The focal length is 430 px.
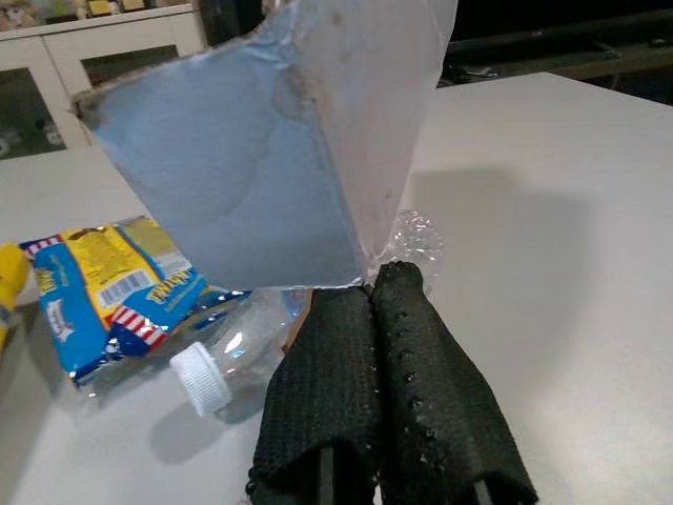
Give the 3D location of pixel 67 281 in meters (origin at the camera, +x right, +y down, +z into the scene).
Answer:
(-0.162, 0.021, 0.254)

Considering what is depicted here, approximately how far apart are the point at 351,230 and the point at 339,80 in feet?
0.074

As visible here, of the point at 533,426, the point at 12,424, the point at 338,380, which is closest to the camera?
the point at 338,380

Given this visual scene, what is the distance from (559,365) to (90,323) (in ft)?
0.778

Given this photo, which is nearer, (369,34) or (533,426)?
(369,34)

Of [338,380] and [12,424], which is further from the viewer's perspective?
[12,424]

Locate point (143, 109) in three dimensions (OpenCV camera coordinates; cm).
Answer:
(-2.4, -1.7, 5.3)

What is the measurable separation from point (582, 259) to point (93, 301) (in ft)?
0.945

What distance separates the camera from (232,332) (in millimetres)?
195

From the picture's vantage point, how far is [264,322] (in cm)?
19.5

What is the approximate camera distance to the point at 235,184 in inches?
2.45

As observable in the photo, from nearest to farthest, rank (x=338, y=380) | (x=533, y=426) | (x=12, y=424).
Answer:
(x=338, y=380) < (x=533, y=426) < (x=12, y=424)

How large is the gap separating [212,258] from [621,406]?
0.597 feet

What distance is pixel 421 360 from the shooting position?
64mm

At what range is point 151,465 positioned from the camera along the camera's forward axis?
177 mm

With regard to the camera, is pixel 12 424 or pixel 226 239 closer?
pixel 226 239

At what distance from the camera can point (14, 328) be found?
0.274 meters

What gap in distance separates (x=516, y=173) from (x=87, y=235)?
0.346 m

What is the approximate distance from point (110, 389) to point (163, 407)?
0.036 m

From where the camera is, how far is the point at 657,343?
199mm

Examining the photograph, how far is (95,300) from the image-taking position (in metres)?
0.237

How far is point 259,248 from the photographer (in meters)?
0.071

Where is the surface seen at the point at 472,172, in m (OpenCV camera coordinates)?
(0.123, -0.068, 0.383)
